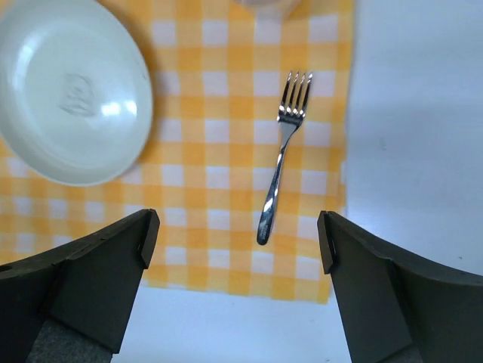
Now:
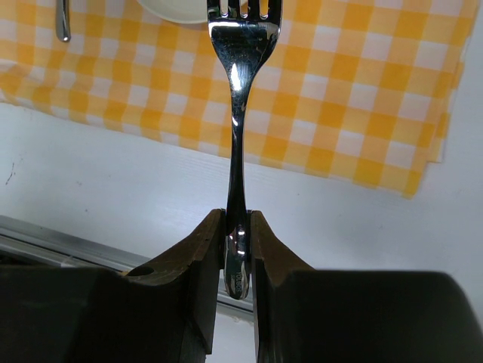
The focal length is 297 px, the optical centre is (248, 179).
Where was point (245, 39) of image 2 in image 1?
moved
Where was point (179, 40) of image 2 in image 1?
[86, 192]
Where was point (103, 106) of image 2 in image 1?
hidden
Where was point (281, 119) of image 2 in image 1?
[197, 251]
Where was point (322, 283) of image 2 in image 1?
on the gripper
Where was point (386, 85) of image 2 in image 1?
[281, 211]
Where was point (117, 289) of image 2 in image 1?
on the gripper
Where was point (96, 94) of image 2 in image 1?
[22, 249]
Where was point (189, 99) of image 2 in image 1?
hidden
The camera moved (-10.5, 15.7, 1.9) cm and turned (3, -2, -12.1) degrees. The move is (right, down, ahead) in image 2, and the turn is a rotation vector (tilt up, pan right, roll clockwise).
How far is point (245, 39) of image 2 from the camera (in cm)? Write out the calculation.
In image 1: it moved, so can't triangulate
Depth ≈ 10.9 cm
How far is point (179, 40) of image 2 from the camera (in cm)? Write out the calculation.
In image 1: (86, 192)
Lens distortion: small
Without the rotation = (86, 192) rotated by (-3, 2, 12.1) degrees = (98, 175)
Parallax in y = 175 - 40 = 135 px
Pixels from centre = 175 - 179 = -4 px
Depth = (focal length · move down - pixels from centre · move ahead) / parallax = (297 · 15.7 - (-4) · 1.9) / 135 = (4662.9 - (-7.6)) / 135 = 4670.5 / 135 = 34.6 cm
